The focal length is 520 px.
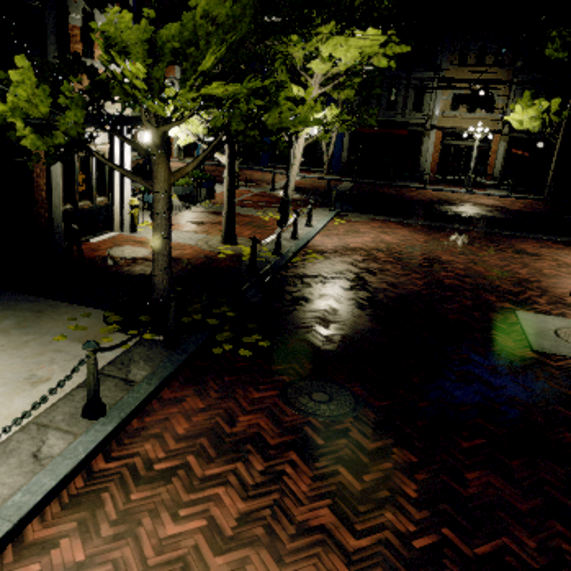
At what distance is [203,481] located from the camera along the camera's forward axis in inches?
204

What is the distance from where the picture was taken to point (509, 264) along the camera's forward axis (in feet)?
49.0

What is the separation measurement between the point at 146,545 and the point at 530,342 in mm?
7504

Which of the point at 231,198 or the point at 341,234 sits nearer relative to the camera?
the point at 231,198

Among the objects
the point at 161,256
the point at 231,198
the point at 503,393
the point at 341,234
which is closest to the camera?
the point at 503,393

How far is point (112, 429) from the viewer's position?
554 cm

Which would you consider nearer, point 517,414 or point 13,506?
point 13,506

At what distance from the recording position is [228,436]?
234 inches

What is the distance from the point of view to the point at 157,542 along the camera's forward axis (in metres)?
4.40

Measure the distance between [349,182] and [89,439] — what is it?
27.4 meters

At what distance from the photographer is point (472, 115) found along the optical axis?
33.0 metres

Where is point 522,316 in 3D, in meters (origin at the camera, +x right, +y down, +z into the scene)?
(4.55, 0.57, 10.79)

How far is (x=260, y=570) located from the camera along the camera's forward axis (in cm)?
428

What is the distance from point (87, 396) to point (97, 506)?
52.5 inches

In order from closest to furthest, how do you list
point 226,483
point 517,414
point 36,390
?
point 226,483 < point 36,390 < point 517,414

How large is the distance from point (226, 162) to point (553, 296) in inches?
320

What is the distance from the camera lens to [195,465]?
17.7 feet

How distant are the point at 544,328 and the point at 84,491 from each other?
865 cm

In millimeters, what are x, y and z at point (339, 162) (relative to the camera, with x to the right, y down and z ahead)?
(3431, -8267, 35180)

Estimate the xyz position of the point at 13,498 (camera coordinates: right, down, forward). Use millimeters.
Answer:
(-2379, 1847, 4423)

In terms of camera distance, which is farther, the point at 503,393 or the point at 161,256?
the point at 161,256

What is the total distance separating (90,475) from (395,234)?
552 inches

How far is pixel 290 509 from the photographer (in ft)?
16.3
